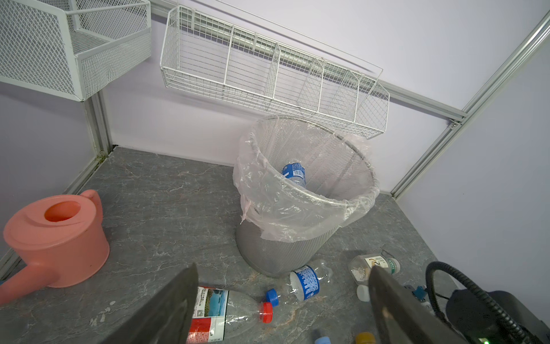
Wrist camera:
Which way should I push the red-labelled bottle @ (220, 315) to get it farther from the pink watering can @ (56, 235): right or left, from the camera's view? right
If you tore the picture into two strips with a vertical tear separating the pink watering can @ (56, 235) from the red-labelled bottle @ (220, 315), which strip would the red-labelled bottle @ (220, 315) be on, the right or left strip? right
